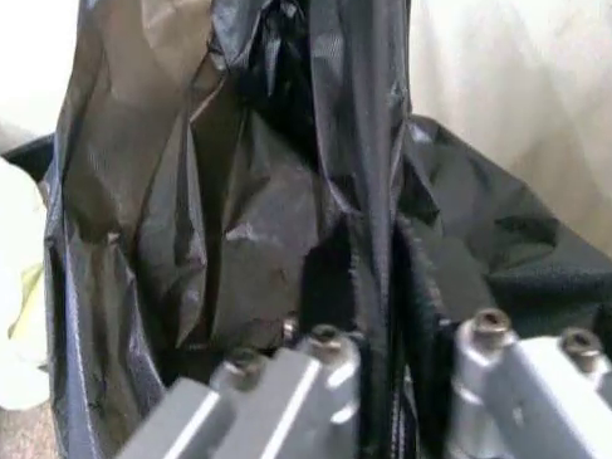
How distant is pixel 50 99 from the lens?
20.42 inches

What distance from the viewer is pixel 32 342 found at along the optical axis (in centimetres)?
43.7

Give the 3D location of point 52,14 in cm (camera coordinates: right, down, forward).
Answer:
(-25.9, -16.4, 42.7)

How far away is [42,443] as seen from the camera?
1.587ft

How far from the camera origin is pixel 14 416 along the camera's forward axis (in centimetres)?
50.4

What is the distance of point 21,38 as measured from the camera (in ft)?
1.468

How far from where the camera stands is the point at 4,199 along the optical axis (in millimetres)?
472

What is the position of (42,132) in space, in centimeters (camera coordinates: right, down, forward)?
(-35.5, -9.7, 56.3)

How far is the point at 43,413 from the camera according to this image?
0.493 metres

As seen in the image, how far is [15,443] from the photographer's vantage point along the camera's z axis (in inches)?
19.45

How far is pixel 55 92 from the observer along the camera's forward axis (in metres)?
0.510
